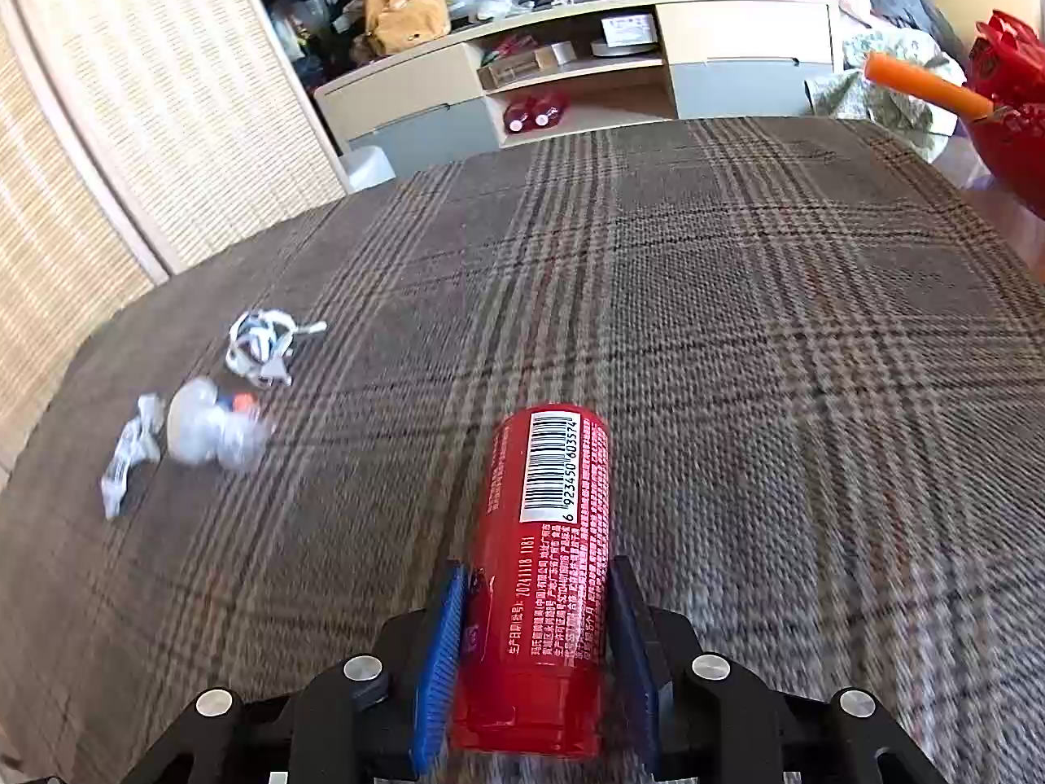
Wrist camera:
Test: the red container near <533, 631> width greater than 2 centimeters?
yes

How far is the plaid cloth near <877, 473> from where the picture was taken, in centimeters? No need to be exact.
I'd say 12 centimeters.

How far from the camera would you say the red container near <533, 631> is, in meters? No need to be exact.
It's 0.10 meters away.

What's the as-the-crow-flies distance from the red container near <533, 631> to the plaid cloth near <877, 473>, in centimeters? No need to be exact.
11 centimeters

